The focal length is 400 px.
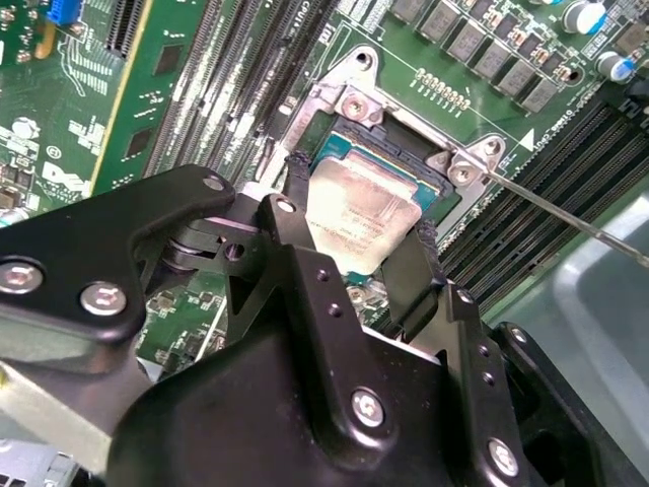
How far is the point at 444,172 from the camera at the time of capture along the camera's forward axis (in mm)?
149

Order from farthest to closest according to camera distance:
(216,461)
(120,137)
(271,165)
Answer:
(271,165) > (120,137) > (216,461)

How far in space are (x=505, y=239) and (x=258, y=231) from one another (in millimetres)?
110

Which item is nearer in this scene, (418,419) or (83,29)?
(418,419)

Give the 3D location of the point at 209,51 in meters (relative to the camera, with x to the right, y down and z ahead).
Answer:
(-0.036, -0.060, 0.126)

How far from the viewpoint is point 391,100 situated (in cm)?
13.5

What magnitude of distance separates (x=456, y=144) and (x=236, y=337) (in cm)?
10.1

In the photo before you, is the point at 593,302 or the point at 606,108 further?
the point at 593,302

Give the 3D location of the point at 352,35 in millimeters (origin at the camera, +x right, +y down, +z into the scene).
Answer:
(9, -64, 125)

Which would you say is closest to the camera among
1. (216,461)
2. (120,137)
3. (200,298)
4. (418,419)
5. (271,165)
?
(216,461)

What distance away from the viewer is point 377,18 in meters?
0.122

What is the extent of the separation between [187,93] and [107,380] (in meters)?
0.103

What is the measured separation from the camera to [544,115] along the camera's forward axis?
13.8 centimetres

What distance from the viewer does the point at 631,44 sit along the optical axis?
0.123 metres

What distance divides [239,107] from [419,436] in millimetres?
114

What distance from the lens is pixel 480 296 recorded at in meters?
0.184

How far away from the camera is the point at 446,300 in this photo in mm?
116

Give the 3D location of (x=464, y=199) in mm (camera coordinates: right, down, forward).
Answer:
(55, -16, 156)

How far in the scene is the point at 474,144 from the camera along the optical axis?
14.4 centimetres

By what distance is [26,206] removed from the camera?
166 mm

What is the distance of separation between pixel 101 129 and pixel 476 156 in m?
0.137

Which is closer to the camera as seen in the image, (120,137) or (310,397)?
(310,397)
